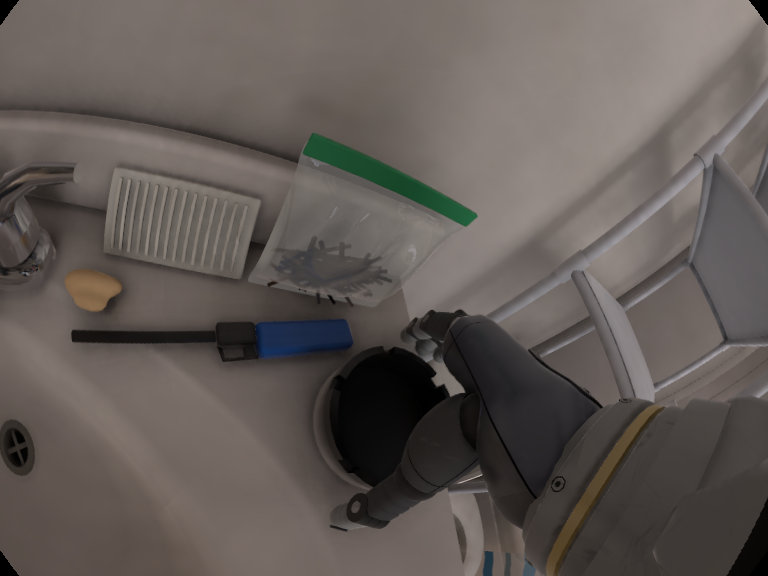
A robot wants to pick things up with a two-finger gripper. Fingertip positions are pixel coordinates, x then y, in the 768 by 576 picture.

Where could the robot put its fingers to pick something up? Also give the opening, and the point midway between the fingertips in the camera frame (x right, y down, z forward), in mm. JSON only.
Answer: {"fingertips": [[226, 308], [234, 382]], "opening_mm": 50, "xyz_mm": [-99, 36, 159]}

